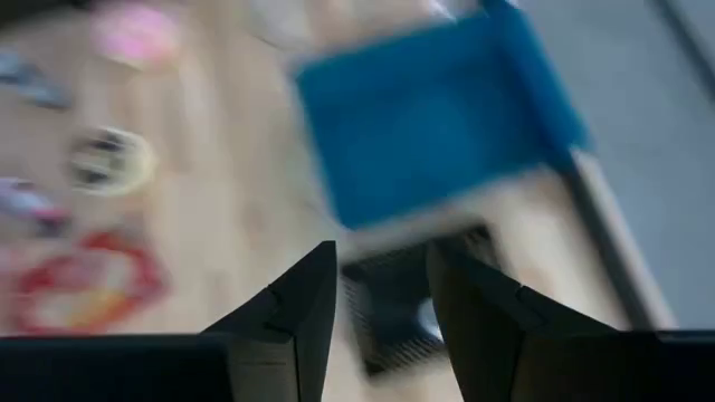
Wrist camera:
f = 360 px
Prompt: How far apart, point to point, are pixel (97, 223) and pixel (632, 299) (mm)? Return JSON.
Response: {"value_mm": 590}

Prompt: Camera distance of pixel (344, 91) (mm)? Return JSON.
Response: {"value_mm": 434}

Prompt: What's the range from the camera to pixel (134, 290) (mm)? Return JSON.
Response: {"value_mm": 388}

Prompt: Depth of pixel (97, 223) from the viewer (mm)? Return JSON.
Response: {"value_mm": 427}

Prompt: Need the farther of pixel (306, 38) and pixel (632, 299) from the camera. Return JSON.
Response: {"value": "pixel (306, 38)"}

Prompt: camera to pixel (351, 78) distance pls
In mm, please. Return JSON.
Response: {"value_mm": 418}

